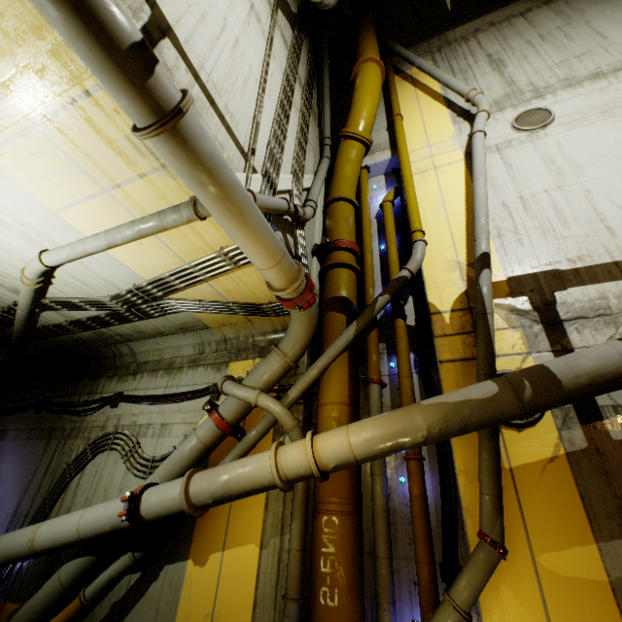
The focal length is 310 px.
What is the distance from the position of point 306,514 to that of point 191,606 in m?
2.28

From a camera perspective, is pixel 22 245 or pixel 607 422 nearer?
pixel 607 422

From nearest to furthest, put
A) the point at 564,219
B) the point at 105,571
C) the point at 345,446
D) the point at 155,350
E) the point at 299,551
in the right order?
1. the point at 345,446
2. the point at 299,551
3. the point at 105,571
4. the point at 564,219
5. the point at 155,350

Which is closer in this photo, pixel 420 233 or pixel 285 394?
pixel 285 394

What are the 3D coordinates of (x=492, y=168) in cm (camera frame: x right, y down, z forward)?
(401, -315, 688)

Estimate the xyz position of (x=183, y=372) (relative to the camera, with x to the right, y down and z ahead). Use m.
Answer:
(-3.01, 1.45, 7.32)

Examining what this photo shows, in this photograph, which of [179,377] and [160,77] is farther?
[179,377]

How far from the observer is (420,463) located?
4613 mm

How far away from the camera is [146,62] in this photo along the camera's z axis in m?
2.45

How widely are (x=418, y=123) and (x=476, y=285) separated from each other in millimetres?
6034

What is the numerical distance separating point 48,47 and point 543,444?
272 inches

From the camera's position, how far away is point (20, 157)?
3.69 m

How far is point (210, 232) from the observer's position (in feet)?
14.9

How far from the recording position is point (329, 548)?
13.8 feet

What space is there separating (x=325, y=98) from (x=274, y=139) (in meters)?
5.19

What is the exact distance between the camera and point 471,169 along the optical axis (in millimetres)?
7094

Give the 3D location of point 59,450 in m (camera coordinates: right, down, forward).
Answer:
(-6.12, 3.40, 7.58)

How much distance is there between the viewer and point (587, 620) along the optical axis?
10.7 ft

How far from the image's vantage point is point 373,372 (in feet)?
18.3

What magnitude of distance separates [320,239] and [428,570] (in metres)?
6.44

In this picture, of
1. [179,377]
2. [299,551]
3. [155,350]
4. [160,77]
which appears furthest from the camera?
[155,350]

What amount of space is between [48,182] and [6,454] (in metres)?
8.43

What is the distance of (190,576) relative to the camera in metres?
4.96
